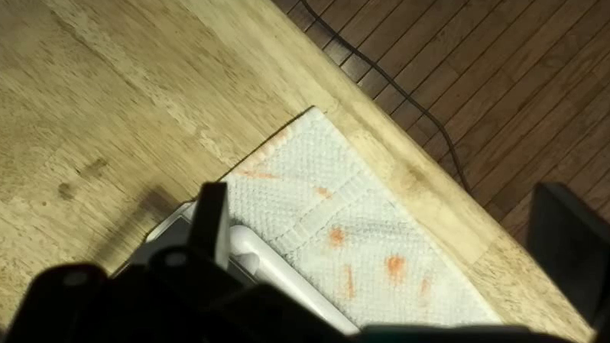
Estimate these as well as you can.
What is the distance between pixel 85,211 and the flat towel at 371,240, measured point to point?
21.2 cm
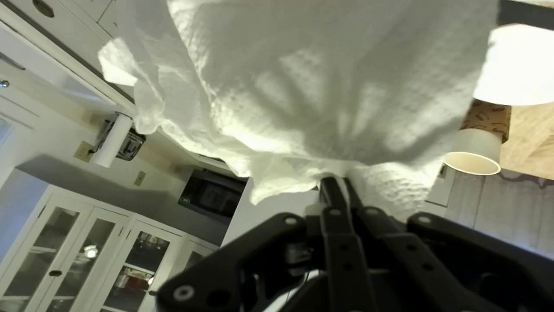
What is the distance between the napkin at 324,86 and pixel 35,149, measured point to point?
217.3 cm
